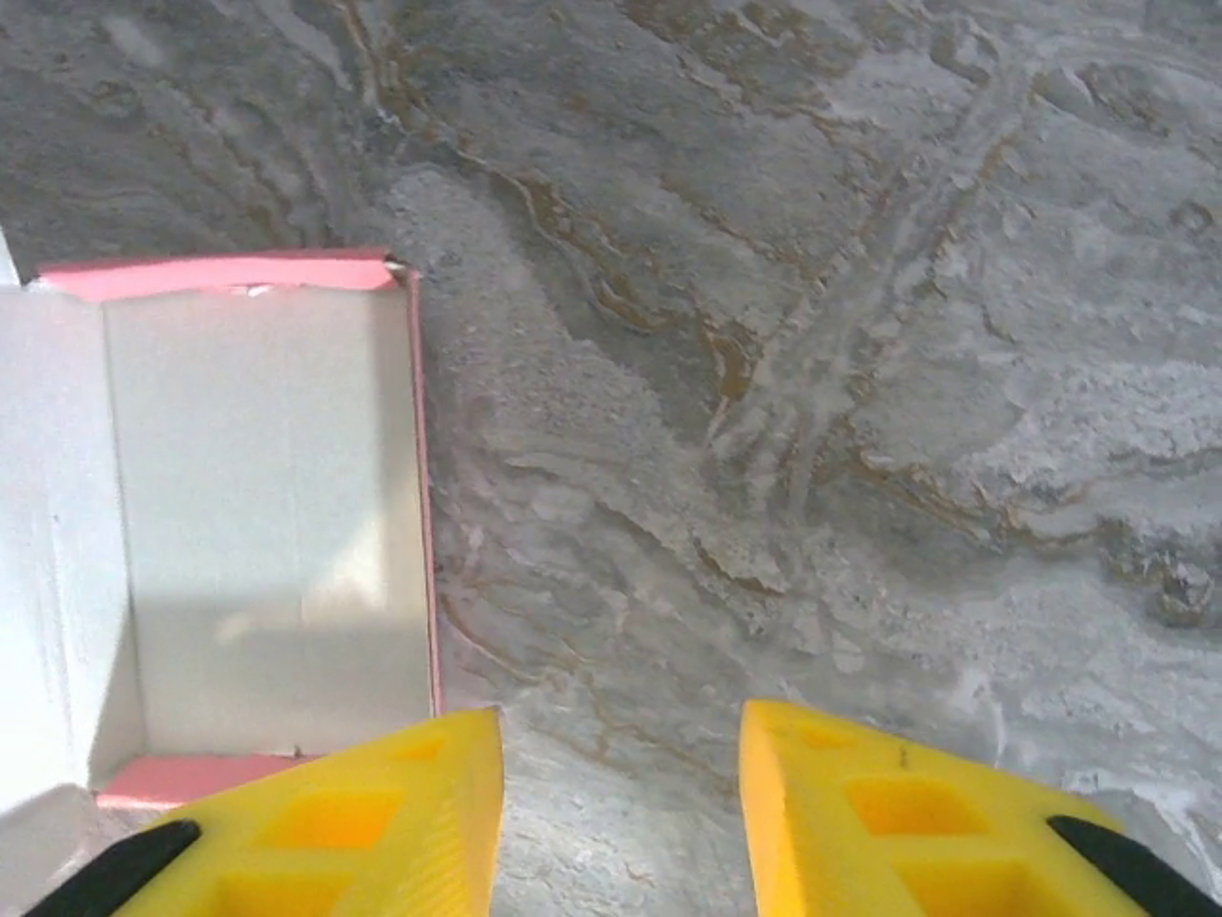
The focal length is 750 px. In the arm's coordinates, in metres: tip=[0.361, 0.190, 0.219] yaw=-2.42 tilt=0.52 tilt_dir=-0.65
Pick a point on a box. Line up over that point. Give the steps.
Box: at (251, 518)
Where the gripper would land: (676, 584)
Error right in the image ≈ -0.173 m
Error up in the image ≈ 0.027 m
Image right, in the arm's axes = (cos(yaw), sin(yaw)) = (cos(-2.42), sin(-2.42)) = (-0.751, -0.661)
Image up, in the arm's axes = (-sin(yaw), cos(yaw)) = (0.661, -0.751)
Move = error right * image right + error up * image up = -0.173 * (-0.751, -0.661) + 0.027 * (0.661, -0.751) = (0.148, 0.094) m
Target = tip + move = (0.361, 0.190) + (0.148, 0.094) = (0.509, 0.284) m
Distance to move = sqrt(0.148^2 + 0.094^2) = 0.175 m
Lined up already (within 0.02 m)? 0.175 >= 0.02, so no
